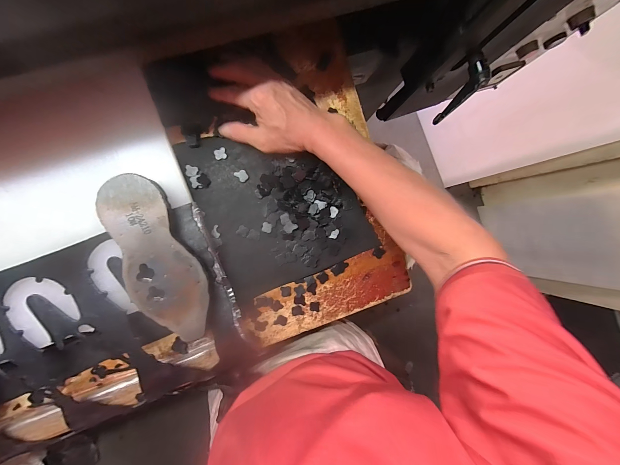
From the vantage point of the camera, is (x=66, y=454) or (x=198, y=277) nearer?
(x=198, y=277)

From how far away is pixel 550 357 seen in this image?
0.597ft

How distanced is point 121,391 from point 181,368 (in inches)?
3.15

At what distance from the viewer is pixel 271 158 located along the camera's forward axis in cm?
36.5

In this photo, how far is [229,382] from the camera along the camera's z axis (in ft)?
1.30

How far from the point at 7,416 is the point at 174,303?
267 mm

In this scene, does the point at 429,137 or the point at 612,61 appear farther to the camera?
the point at 429,137

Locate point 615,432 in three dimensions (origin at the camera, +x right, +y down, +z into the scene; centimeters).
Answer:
(16.9, 11.1, 14.4)

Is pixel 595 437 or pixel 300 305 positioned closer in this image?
pixel 595 437

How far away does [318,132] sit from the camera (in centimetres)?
31.5

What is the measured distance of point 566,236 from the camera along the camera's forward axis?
1.12 metres

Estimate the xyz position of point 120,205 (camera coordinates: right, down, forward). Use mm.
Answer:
(-216, -31, 296)

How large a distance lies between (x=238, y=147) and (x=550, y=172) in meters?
1.29

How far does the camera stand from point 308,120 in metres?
0.31

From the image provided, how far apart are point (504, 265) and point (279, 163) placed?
0.943 feet

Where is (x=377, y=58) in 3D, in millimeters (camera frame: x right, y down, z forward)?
(123, -316, 472)

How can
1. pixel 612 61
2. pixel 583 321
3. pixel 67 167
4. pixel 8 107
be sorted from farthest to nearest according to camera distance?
pixel 583 321
pixel 612 61
pixel 67 167
pixel 8 107

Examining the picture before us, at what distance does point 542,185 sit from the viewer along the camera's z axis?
1114 millimetres

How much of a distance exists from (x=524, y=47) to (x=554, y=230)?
3.466ft

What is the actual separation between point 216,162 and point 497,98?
121.9 centimetres

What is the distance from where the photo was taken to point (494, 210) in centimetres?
136.1

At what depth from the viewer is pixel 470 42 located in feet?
1.17

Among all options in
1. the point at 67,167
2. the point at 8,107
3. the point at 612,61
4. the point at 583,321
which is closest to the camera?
the point at 8,107
